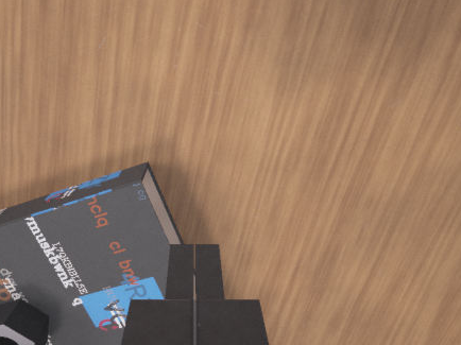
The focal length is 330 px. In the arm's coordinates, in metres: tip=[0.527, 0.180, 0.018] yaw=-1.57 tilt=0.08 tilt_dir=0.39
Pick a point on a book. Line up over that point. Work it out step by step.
Book: pixel (53, 261)
Where the gripper would land: (198, 170)
Offset right in the image ≈ -0.091 m
Offset up in the image ≈ -0.052 m
Image right, in the arm's axes = (cos(yaw), sin(yaw)) = (cos(-1.57), sin(-1.57)) = (0.001, -1.000)
Image up, in the arm's axes = (-sin(yaw), cos(yaw)) = (1.000, 0.001)
Move = offset right * image right + offset up * image up = -0.091 * (0.001, -1.000) + (-0.052) * (1.000, 0.001) = (-0.052, 0.091) m
Target = tip + move = (0.527, 0.180) + (-0.052, 0.091) = (0.475, 0.271) m
Distance to move = sqrt((-0.052)^2 + 0.091^2) = 0.105 m
Lined up to begin with (within 0.02 m)? 0.105 >= 0.02, so no
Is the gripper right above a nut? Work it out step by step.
Nut: pixel (12, 325)
Where the gripper would land: (198, 170)
Offset right in the image ≈ -0.113 m
Offset up in the image ≈ -0.085 m
Image right, in the arm's axes = (cos(yaw), sin(yaw)) = (cos(-1.57), sin(-1.57)) = (0.001, -1.000)
Image up, in the arm's axes = (-sin(yaw), cos(yaw)) = (1.000, 0.001)
Move = offset right * image right + offset up * image up = -0.113 * (0.001, -1.000) + (-0.085) * (1.000, 0.001) = (-0.085, 0.113) m
Target = tip + move = (0.527, 0.180) + (-0.085, 0.113) = (0.442, 0.293) m
Distance to move = sqrt((-0.085)^2 + 0.113^2) = 0.141 m
Lined up (within 0.02 m)? 0.141 >= 0.02, so no
